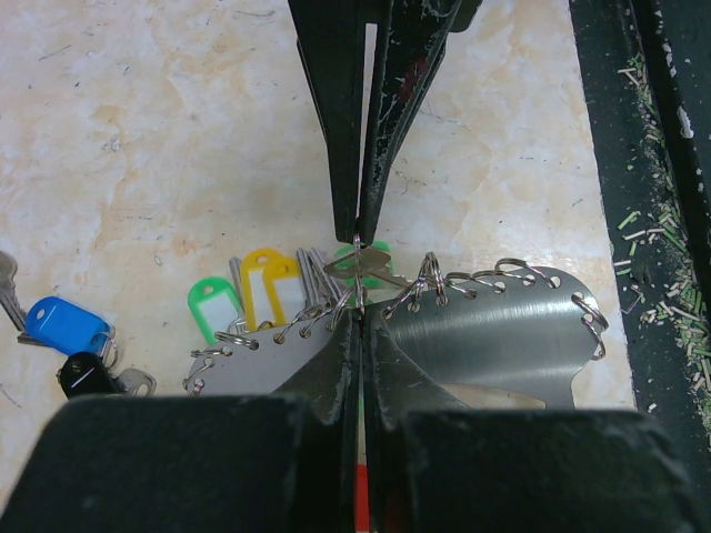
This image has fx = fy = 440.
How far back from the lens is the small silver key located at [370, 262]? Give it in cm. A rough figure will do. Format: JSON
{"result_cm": 15}
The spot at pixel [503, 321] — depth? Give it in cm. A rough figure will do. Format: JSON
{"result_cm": 15}
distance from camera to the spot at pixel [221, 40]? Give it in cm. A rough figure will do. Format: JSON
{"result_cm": 27}
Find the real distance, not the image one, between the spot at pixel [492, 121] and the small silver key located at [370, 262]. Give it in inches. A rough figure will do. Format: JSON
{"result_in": 5}
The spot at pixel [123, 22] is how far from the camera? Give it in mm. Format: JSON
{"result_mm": 294}
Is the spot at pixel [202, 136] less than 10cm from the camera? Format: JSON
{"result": false}
